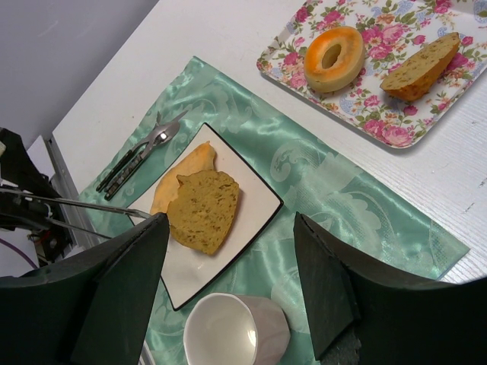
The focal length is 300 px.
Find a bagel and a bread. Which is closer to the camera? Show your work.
Bagel: at (335, 55), depth ≈ 42.9 cm
Bread: at (409, 81), depth ≈ 34.2 cm
Depths: 34.2 < 42.9
Answer: bread
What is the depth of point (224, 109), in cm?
51.8
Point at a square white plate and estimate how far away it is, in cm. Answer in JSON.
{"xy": [188, 269], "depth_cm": 43.1}
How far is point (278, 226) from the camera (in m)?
0.398
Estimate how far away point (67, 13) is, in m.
0.708
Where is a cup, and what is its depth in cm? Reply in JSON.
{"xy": [236, 330], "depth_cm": 33.4}
